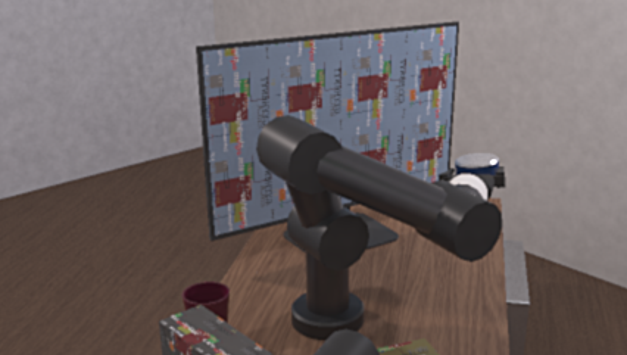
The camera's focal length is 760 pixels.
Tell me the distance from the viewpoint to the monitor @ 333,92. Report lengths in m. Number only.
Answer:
1.57
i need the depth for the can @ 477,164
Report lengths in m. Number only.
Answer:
1.41
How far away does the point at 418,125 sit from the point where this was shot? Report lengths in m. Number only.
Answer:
1.71
